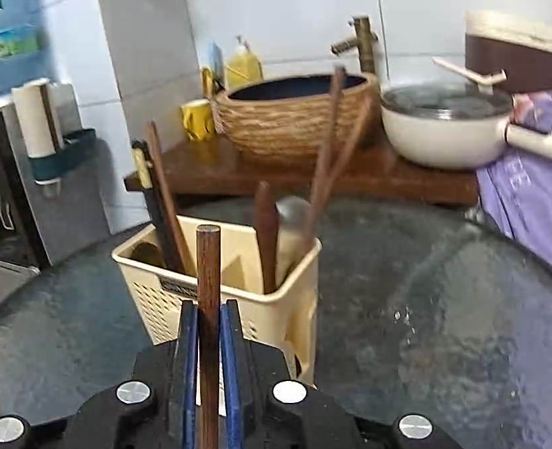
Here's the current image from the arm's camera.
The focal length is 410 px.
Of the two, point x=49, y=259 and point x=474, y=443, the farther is point x=49, y=259.
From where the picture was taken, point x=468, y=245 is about 520 millimeters away.
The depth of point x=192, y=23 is 1166 millimeters.
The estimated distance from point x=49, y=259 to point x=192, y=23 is 835 millimeters.
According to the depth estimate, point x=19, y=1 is 751 millimeters from the camera.
